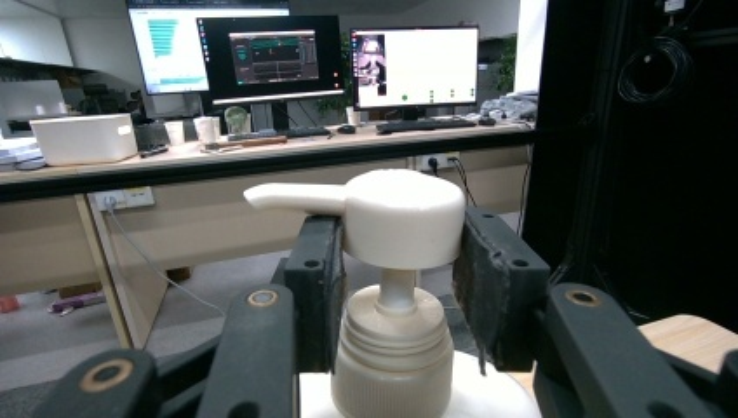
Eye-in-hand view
Please report the distance between the lens and the point at (157,145). (in meters) A rough figure will do. Answer in a sentence. -> From the lens, the point at (157,145) is about 1.5 meters away.
From where the camera is, is the point at (274,164) the more distant one compared to the point at (159,283)? Return a boolean. -> False
How far off is the point at (164,32) from whoever took this picture (meters)? A rough figure will do. Answer in a sentence. -> The camera's distance to the point at (164,32) comes out to 3.3 meters.
Report the depth value at the point at (472,199). (in meters) A rough figure will do. Answer in a sentence. -> Along the camera's viewing axis, the point at (472,199) is 1.6 meters out.
Please report the distance between the lens and the point at (267,60). (in meters) A rough figure will do. Answer in a sentence. -> The point at (267,60) lies at roughly 1.6 meters from the camera.
Determine the distance from the point at (157,145) to the point at (267,60). (in meters) A rough figure will do. Answer in a sentence. -> The real-world distance between the point at (157,145) and the point at (267,60) is approximately 0.6 meters.
What's the depth to the point at (230,222) (meters)? A rough figure will do. Answer in a sentence. -> The camera's distance to the point at (230,222) comes out to 1.4 meters.
